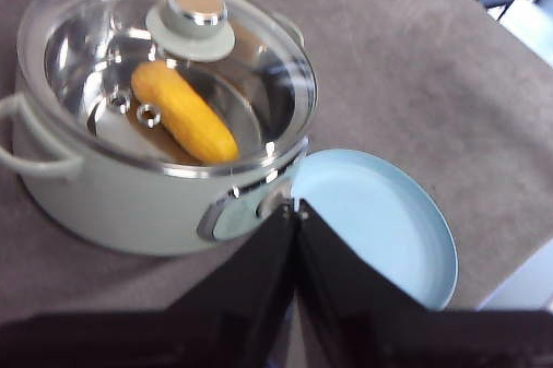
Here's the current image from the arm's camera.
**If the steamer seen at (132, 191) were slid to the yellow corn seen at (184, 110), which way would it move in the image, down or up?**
Up.

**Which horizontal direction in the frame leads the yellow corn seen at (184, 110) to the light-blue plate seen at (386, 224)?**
Right.

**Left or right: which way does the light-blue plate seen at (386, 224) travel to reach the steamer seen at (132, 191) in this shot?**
Left.

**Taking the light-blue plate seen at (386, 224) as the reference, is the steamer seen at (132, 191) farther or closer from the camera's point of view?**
Closer.

